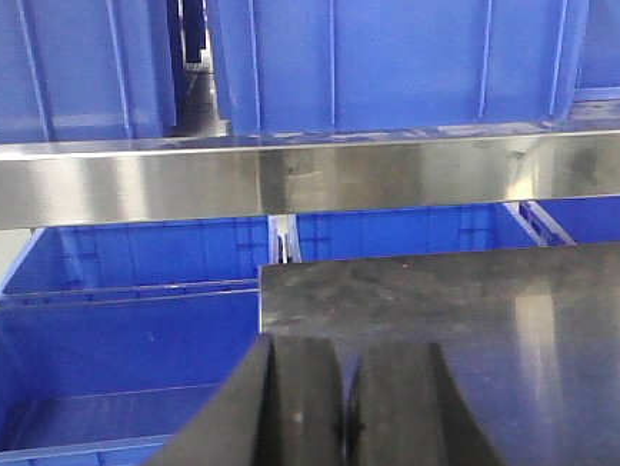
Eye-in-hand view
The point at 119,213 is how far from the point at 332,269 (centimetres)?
The straight-line distance between the point at 332,269 and the point at 119,213 is 17.8 centimetres.
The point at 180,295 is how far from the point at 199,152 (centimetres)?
The straight-line distance between the point at 199,152 and the point at 180,295 is 59.5 centimetres.
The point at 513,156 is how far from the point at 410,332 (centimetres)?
The straight-line distance between the point at 410,332 and the point at 513,156 is 18.4 centimetres.
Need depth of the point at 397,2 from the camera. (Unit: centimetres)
The distance between the lens and the point at 397,2 is 60.0 centimetres.
